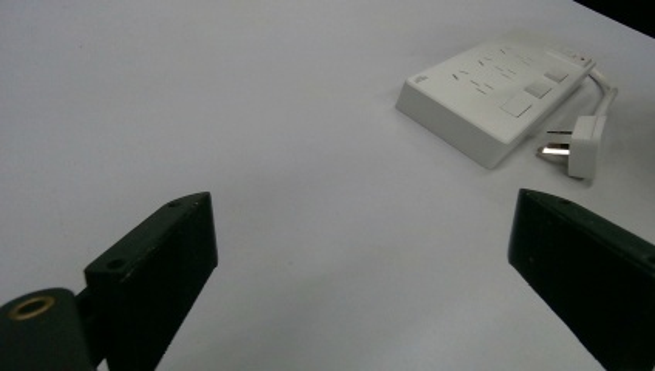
[request] Say whether pixel (x=447, y=328) is located less than 11 cm from the camera that shot this. (Y/N)
[reply] N
[request] depth of pixel (x=235, y=167)
Report lengths in cm. Round it. Just the number.
[reply] 20
[request] Is the strip near (x=487, y=96) in excess of 52 cm from the lens? (Y/N)
[reply] N
[request] Of the two, pixel (x=37, y=22) and pixel (x=473, y=39), which one is farther back?
[reply] pixel (x=473, y=39)
[request] Compute the norm of the vector from the strip near (x=487, y=96) to pixel (x=473, y=39). Report lengths in cm. Round it. Just the number.
[reply] 17
[request] Give an estimate of the distance between pixel (x=87, y=163) and pixel (x=447, y=328). Report lengths in cm. Round it. Just the number.
[reply] 20
